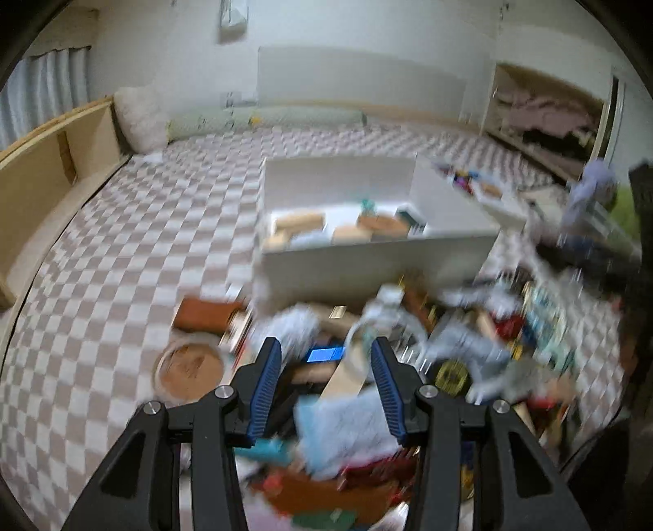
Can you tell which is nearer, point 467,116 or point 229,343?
point 229,343

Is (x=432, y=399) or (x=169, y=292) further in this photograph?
(x=169, y=292)

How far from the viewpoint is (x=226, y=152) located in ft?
2.36

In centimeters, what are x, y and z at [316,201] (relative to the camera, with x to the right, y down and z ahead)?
(-1.5, -15.5, 48.1)

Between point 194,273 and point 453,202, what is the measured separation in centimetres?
43.4

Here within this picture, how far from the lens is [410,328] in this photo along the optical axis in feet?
0.83

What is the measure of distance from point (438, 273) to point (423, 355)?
12.5cm

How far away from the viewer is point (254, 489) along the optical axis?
0.15m

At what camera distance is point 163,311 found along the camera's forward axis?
0.29 meters

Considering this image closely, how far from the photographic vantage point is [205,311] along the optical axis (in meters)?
0.28

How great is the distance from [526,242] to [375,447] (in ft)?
1.94

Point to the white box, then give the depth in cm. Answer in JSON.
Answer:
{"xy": [367, 261], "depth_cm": 26.0}

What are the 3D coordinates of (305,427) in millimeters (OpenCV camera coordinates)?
(-13, 110, 163)

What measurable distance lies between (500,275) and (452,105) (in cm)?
132.6

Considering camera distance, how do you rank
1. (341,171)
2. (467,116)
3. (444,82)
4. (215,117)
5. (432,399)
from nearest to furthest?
(432,399) → (341,171) → (215,117) → (444,82) → (467,116)

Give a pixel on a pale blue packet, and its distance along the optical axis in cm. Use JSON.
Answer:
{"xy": [343, 429], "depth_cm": 17.1}

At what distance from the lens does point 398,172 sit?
461mm

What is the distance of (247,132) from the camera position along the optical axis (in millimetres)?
865

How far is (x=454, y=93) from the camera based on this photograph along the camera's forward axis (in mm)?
1012
